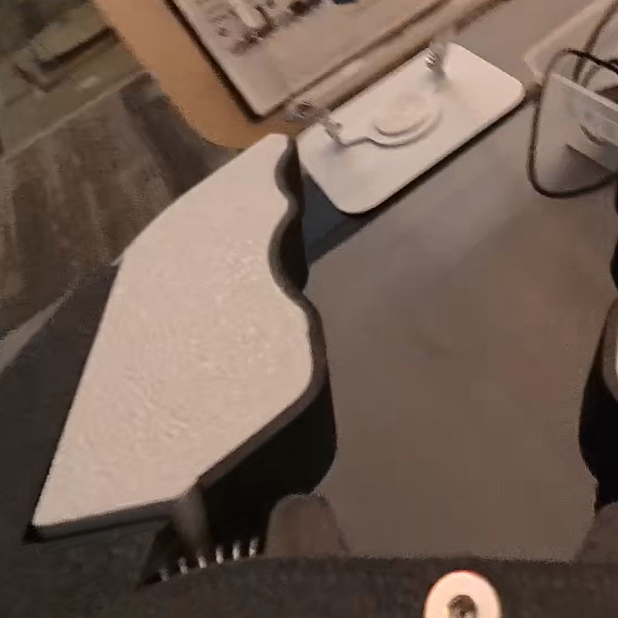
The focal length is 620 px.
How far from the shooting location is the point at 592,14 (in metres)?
0.441

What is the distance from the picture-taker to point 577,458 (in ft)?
1.255

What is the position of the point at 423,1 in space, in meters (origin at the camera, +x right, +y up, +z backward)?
(0.091, 0.252, -0.469)

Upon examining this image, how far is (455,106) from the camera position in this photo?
607 mm

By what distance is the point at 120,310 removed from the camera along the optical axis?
92 millimetres

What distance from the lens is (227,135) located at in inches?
19.68

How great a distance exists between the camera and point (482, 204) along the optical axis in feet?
1.723

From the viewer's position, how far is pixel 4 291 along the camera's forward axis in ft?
7.378

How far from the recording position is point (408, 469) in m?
0.439

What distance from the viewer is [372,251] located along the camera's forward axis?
1.833 feet
